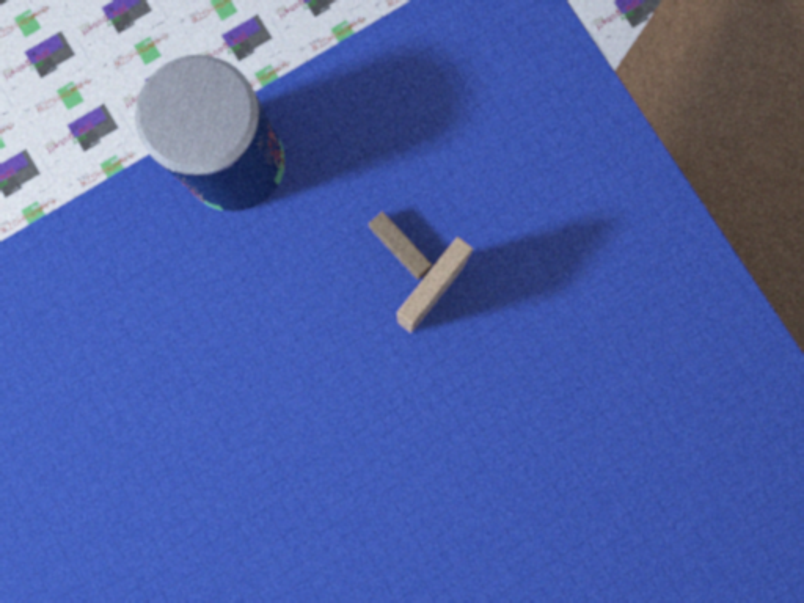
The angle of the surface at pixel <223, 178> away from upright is 0 degrees.
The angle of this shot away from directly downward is 6 degrees.
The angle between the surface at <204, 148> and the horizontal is 0 degrees.
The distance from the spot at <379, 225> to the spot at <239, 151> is 12.3 centimetres.
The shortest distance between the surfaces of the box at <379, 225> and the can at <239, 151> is 7.3 centimetres.
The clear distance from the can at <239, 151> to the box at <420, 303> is 13.0 centimetres.
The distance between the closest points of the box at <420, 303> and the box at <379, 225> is 0.6 centimetres.
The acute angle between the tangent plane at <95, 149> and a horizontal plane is 0 degrees.
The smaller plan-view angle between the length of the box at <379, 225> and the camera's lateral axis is 48 degrees.
